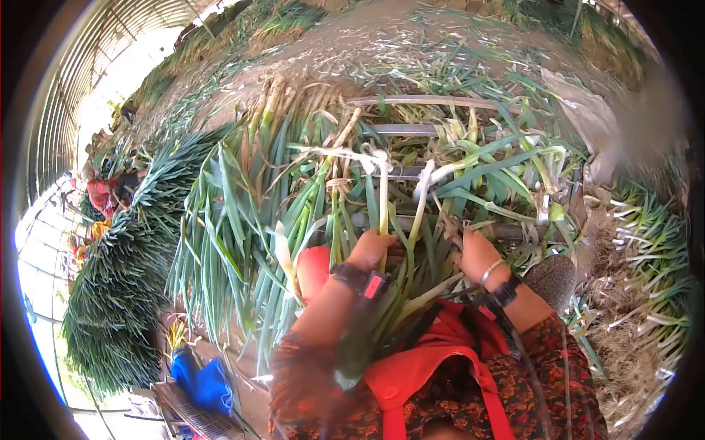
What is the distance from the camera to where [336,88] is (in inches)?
33.93

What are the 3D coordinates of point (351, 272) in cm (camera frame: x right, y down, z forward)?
(-1.6, 8.0, 38.0)

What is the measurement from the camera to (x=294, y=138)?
2.350ft

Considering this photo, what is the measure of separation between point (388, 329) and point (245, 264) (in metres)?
0.439

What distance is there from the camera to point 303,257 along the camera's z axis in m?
0.495

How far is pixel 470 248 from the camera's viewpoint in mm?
396

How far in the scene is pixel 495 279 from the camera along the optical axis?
0.329 meters

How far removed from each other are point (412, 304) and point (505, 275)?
7.53 inches

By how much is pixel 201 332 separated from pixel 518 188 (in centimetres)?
153.3

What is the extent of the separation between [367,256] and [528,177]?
0.523 metres

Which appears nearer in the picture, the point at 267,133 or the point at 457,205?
the point at 457,205

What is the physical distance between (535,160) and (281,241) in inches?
28.89

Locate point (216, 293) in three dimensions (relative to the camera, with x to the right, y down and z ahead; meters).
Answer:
(-0.415, 0.195, 0.533)

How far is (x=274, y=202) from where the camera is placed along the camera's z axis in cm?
60.4

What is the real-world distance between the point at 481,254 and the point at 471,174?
260 millimetres

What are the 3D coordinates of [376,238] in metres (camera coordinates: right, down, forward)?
(0.029, 0.023, 0.422)

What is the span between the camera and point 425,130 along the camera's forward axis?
68.2 centimetres

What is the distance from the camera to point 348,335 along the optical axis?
1.106ft

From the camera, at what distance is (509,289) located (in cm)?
30.7
